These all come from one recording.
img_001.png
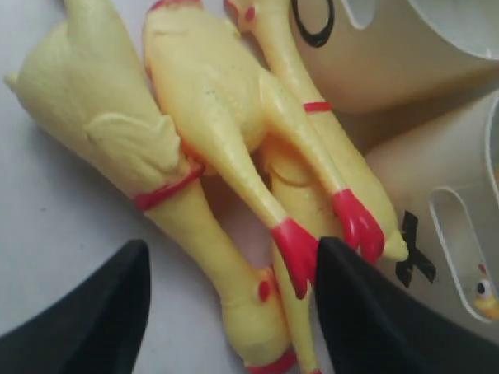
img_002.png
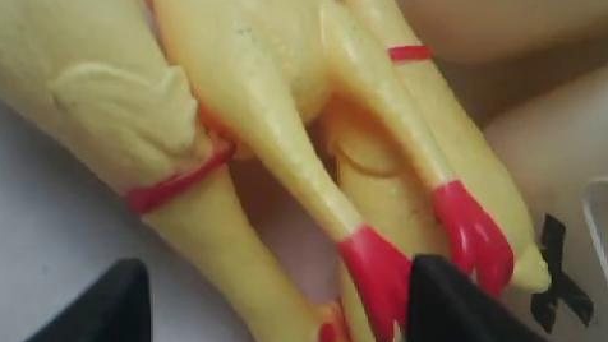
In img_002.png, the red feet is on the right.
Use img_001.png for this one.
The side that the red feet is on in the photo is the right.
